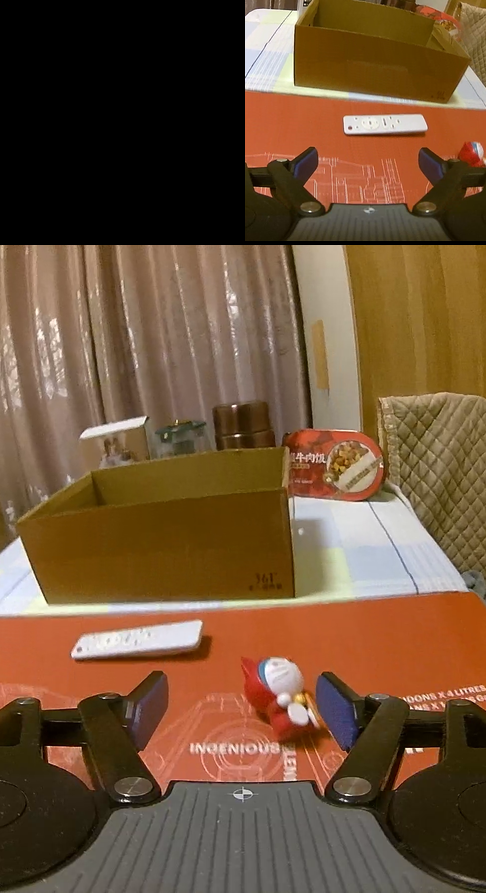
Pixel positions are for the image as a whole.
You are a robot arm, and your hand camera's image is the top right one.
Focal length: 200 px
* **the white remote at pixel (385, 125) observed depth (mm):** 332
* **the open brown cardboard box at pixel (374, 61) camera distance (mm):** 342
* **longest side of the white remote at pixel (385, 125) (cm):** 15
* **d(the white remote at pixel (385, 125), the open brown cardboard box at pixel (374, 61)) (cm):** 11
